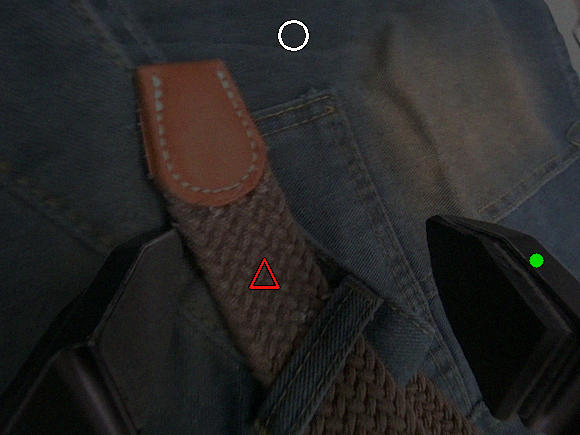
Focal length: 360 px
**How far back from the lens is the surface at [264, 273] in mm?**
98

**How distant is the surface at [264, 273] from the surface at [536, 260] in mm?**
63

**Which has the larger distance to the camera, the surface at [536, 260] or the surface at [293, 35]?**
surface at [293, 35]

